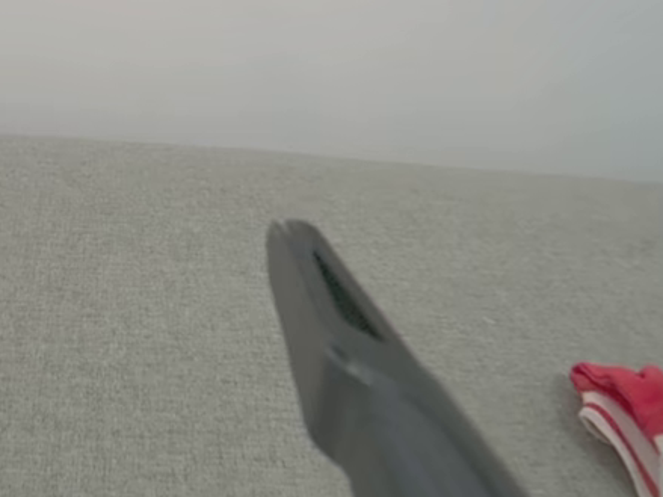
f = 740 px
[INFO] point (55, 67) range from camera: 21.8 inches
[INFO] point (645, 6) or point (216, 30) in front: point (216, 30)
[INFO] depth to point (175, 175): 15.1 inches
